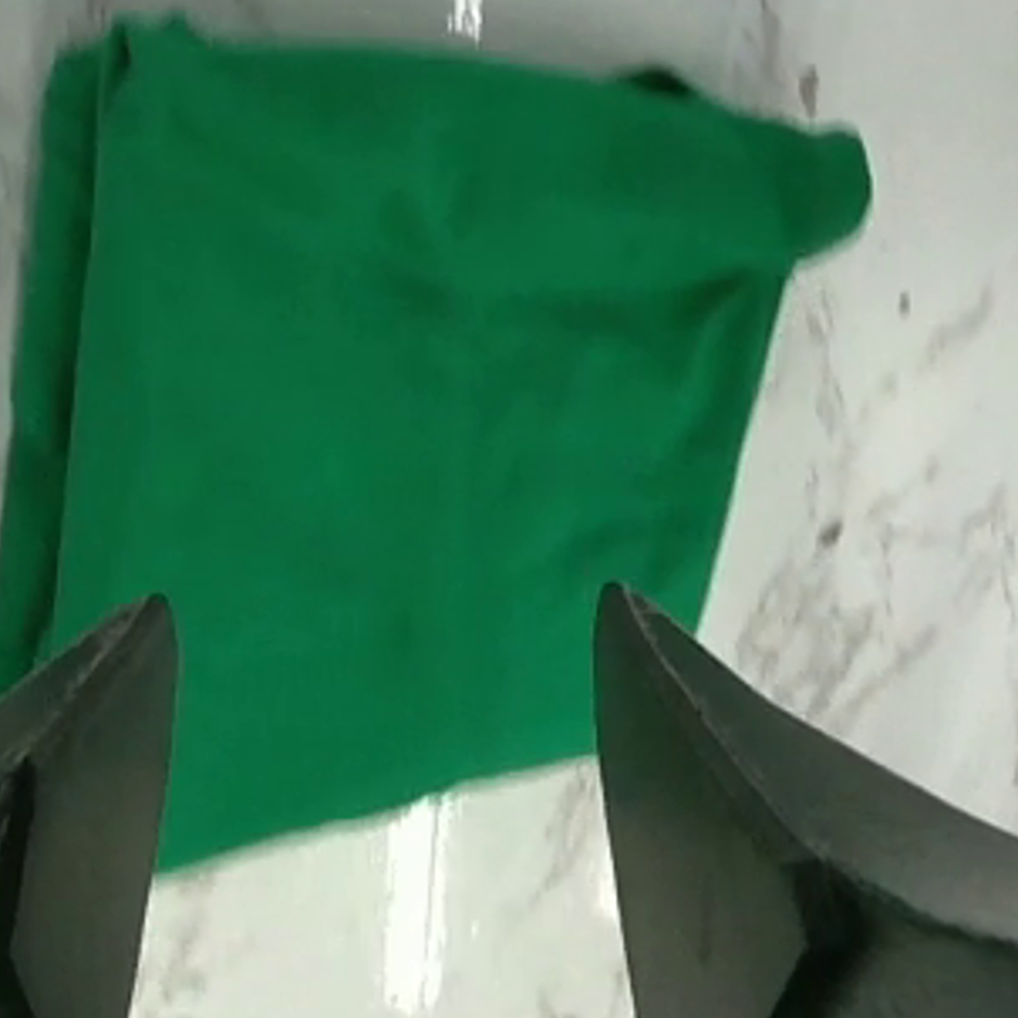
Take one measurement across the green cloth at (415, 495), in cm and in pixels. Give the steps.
Actual size ~ 18.0 cm
Endpoints: (379, 811), (467, 54)
Apparent size = sqrt((467 - 379)**2 + (811 - 54)**2) = 762 px
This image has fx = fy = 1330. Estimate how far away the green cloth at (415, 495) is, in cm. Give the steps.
Depth = focal length * actual size / apparent size = 1330 * 18.0 / 762 = 31.4 cm
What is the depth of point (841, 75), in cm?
37.8
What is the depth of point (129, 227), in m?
0.241
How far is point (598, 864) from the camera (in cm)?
47.8
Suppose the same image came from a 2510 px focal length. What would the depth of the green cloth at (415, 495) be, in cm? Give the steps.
Depth = focal length * actual size / apparent size = 2510 * 18.0 / 762 = 59.3 cm
